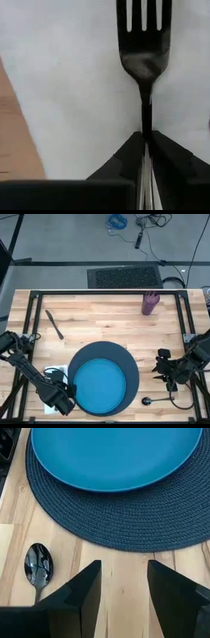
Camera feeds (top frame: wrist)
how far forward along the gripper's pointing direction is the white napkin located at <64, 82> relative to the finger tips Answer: 1.0 in
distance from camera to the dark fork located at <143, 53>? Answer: 4.0 in
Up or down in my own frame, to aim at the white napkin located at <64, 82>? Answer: up
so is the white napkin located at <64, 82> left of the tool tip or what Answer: yes
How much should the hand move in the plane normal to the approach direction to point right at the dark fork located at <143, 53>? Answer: 0.1 in to the left, 1.9 in up
